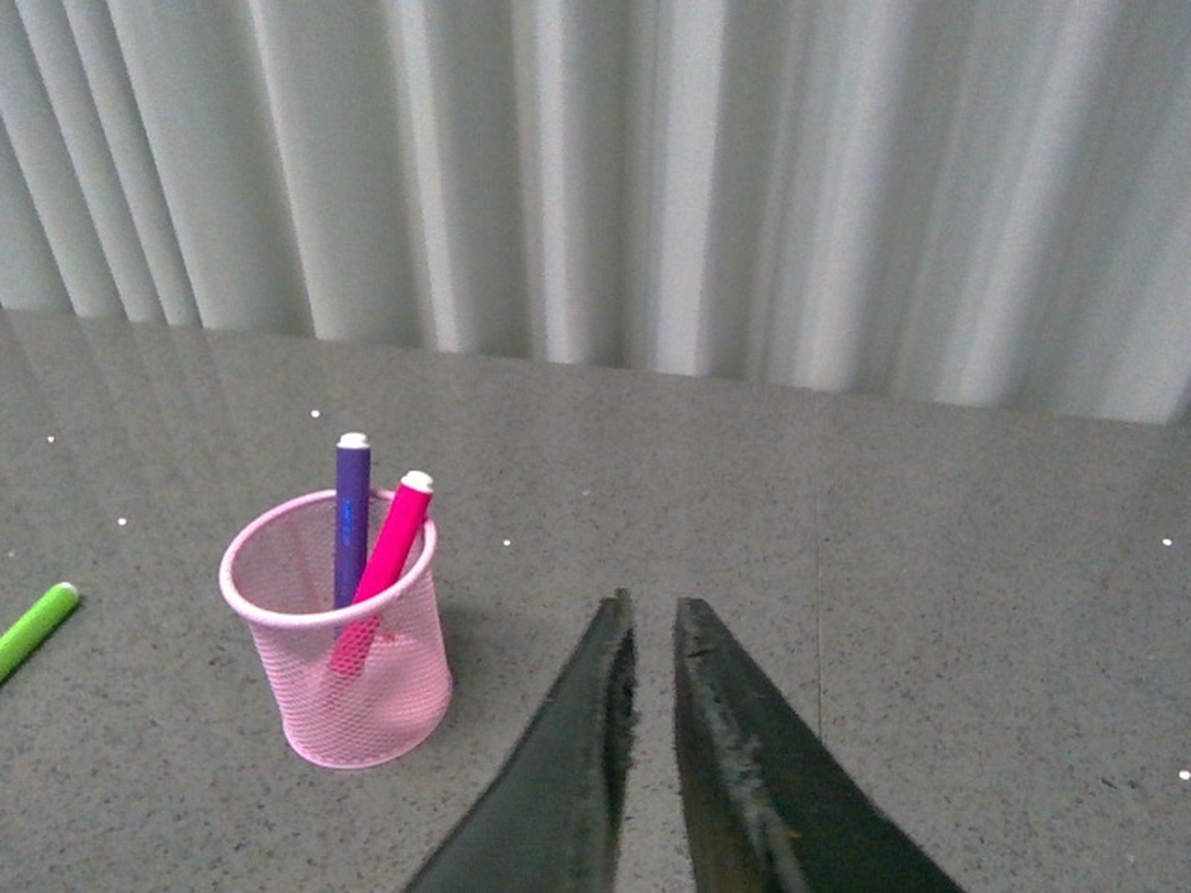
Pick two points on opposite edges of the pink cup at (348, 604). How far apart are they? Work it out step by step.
Real size ≈ 12.4 cm
Endpoints: (301, 498), (412, 748)
Size in pixels = √((412 − 301)² + (748 − 498)²) = 274 px
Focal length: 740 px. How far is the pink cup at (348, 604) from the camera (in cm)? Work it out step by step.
Distance = focal length × real size / size in pixels = 740 × 12.4 / 274 = 33.5 cm
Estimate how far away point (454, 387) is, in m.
0.651
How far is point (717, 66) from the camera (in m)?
0.549
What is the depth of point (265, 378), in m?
0.662
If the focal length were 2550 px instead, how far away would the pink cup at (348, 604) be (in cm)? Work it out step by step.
Distance = focal length × real size / size in pixels = 2550 × 12.4 / 274 = 115.4 cm
